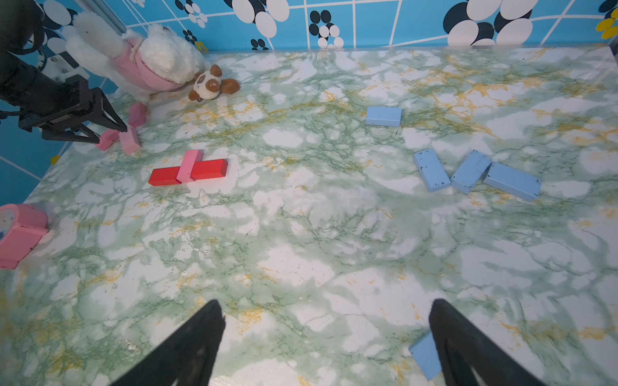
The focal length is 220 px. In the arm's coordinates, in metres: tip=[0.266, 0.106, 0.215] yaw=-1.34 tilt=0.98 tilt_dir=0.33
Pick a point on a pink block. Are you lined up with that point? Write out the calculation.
Pink block: at (188, 164)
Spot straight below the gripper: (345, 316)
Gap right in the picture ≈ -0.285 m
Gap up in the picture ≈ 0.232 m
Picture right, in the arm's axes = (cos(yaw), sin(yaw)) = (cos(-1.34), sin(-1.34)) = (0.229, -0.973)
Picture up, in the arm's axes = (-sin(yaw), cos(yaw)) = (0.973, 0.229)
Move = gap right × picture right + gap up × picture up = -0.285 × (0.229, -0.973) + 0.232 × (0.973, 0.229) = (0.160, 0.330) m
Target = tip + move = (0.266, 0.106) + (0.160, 0.330) = (0.426, 0.436) m
Distance to move = √(0.160² + 0.330²) = 0.367 m
Lined up (within 0.02 m)? 0.367 ≥ 0.02, so no
